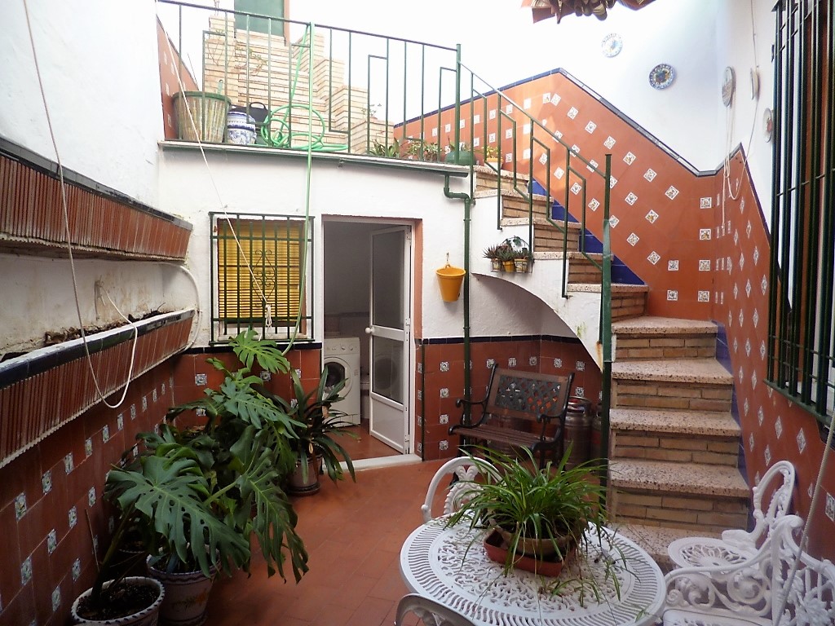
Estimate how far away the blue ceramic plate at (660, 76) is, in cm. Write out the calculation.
Edges: (648, 76), (675, 76)
True size ≈ 18.9 cm
Apparent size = 675 - 648 = 27 px
Focal length ≈ 580 px
Depth = focal length * true size / apparent size = 580 * 18.9 / 27 = 406.0 cm
